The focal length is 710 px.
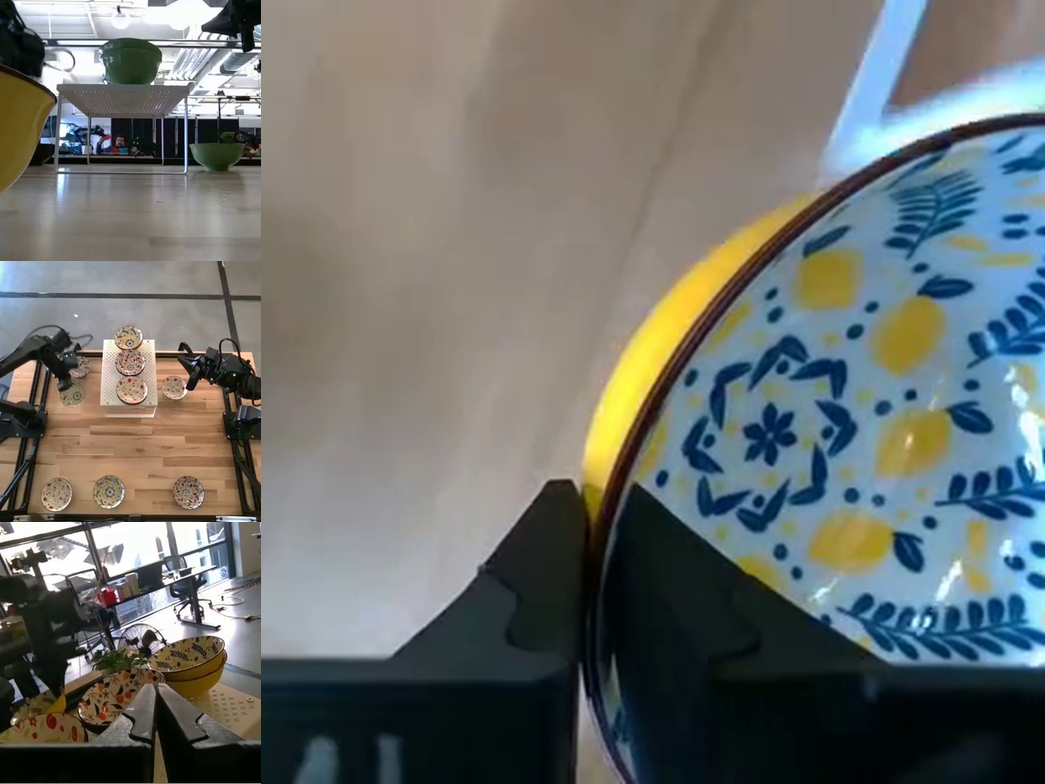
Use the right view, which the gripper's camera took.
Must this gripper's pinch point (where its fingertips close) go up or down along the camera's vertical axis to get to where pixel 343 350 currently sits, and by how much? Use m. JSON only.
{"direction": "up", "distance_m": 0.033}

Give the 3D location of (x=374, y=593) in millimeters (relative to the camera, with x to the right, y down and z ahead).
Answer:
(-89, 65, 215)

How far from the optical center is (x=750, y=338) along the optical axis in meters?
0.131

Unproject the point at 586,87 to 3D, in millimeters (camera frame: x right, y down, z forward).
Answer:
(-22, -97, 225)

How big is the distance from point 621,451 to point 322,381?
14.6 centimetres

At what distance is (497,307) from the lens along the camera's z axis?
22.1 centimetres

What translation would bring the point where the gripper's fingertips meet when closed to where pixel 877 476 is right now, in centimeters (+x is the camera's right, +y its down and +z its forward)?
(5.4, -0.2, 4.7)

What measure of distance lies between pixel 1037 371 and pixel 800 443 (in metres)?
0.049

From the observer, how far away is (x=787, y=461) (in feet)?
0.481

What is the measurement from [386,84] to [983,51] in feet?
0.724

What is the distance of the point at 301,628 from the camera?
20.7cm

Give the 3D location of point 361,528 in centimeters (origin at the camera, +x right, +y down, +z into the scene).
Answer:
(-9.2, 4.3, 21.1)

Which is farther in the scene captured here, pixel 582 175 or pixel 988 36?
pixel 988 36

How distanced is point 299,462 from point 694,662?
0.177 m

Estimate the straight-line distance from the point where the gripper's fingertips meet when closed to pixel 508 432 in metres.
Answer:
0.124

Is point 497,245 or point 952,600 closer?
point 952,600

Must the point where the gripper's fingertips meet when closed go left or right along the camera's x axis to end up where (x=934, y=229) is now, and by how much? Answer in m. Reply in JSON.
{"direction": "right", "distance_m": 0.056}

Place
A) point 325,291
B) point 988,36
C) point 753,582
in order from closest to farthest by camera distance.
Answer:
point 753,582 → point 325,291 → point 988,36

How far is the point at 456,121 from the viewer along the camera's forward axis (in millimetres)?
210

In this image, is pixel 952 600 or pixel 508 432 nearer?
pixel 952 600

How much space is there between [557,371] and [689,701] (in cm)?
17.3

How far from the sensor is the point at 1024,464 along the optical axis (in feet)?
0.516

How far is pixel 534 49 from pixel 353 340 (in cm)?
10.7

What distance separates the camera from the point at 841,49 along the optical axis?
0.261 metres

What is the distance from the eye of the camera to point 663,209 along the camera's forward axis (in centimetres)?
24.0

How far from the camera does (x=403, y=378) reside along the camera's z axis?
0.211 metres

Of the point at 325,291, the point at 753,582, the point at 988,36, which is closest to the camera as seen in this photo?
the point at 753,582
